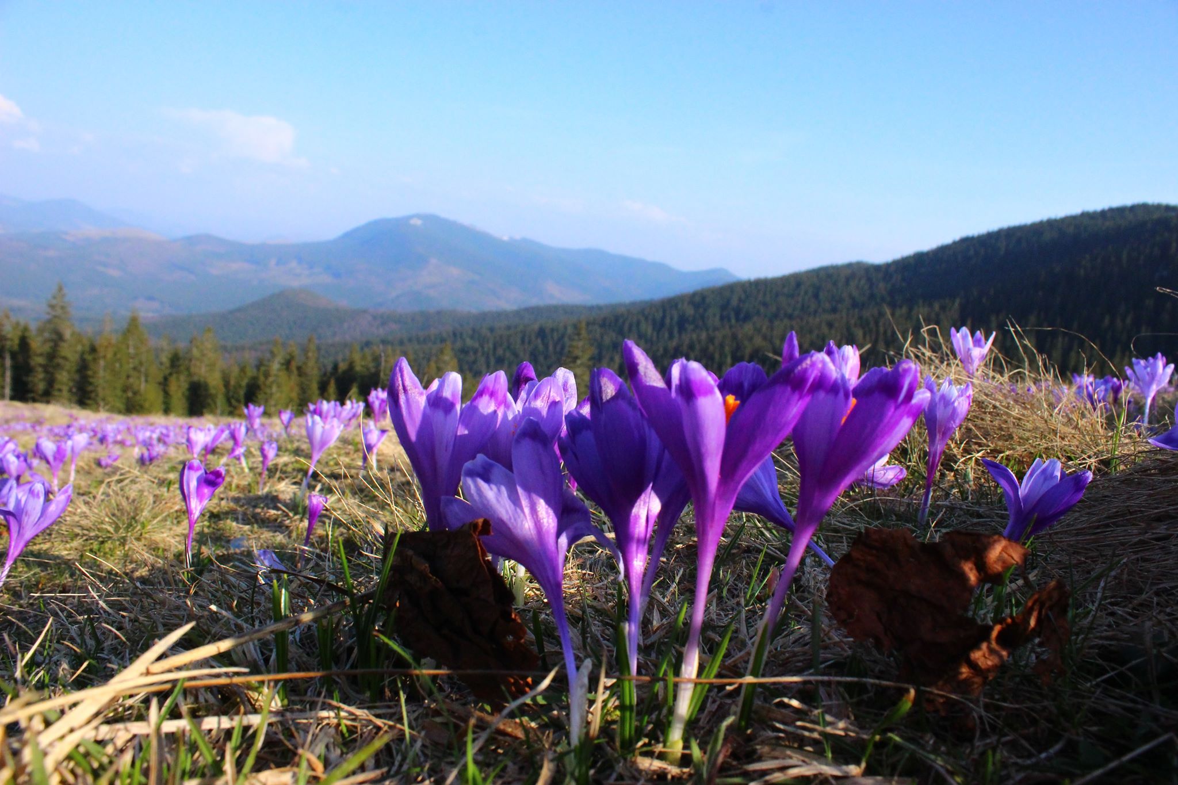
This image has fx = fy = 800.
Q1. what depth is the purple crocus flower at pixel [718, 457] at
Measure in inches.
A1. Roughly 9 inches.

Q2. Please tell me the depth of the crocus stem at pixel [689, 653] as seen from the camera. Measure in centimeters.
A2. Roughly 23 centimeters.

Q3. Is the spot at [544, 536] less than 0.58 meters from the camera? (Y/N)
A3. Y.

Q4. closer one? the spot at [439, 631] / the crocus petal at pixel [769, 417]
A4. The crocus petal at pixel [769, 417].

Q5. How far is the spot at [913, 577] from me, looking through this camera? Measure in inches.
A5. Roughly 9 inches.

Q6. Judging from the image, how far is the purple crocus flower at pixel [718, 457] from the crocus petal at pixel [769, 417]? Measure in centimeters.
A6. Roughly 2 centimeters.

